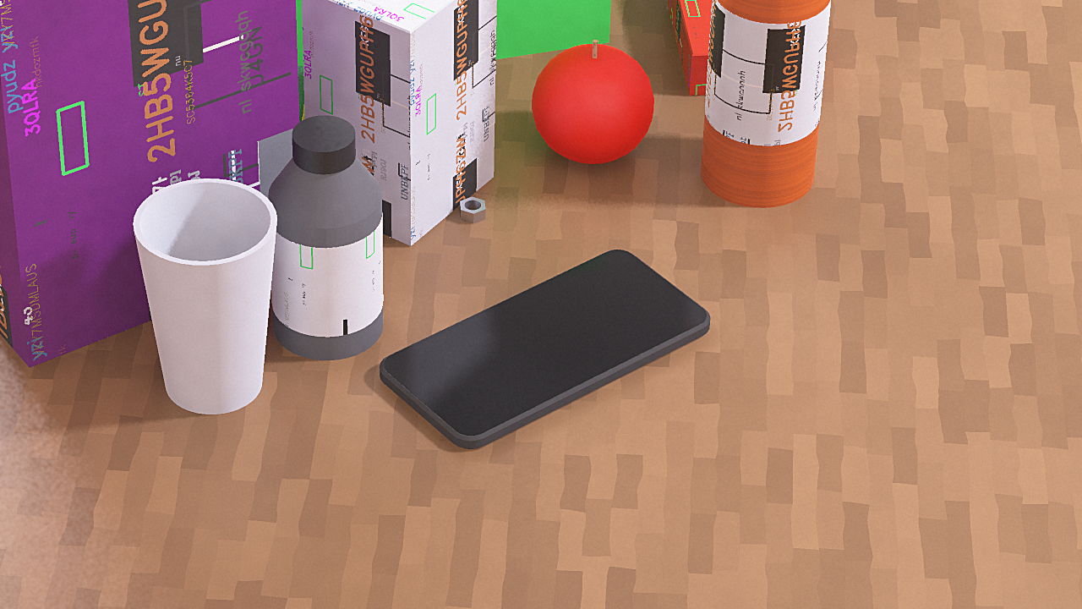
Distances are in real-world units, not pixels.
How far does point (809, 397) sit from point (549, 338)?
5.13 inches

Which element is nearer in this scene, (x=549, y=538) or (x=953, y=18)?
(x=549, y=538)

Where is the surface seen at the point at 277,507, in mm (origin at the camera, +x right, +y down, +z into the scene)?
(-122, 94, 1480)

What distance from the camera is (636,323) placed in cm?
157.9

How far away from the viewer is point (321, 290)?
153.7cm

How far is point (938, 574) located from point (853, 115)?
361 mm

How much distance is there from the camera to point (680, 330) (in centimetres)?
157.6

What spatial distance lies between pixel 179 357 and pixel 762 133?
333 millimetres

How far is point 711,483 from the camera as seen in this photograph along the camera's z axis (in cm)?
150.1

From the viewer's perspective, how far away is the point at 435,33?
1.576 m

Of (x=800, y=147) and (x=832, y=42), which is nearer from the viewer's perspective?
(x=800, y=147)

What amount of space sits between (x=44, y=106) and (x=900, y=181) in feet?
1.555

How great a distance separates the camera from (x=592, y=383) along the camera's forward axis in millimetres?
1545

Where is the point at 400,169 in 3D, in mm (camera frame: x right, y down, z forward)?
(-71, -68, 1610)

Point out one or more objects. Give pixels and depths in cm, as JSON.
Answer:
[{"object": "phone", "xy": [543, 348], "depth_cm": 156.2}, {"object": "nut", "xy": [472, 210], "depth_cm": 165.1}]

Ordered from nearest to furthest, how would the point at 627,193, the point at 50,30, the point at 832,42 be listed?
1. the point at 50,30
2. the point at 627,193
3. the point at 832,42

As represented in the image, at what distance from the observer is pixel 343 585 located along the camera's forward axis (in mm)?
1441

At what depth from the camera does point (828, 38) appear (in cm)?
179.5
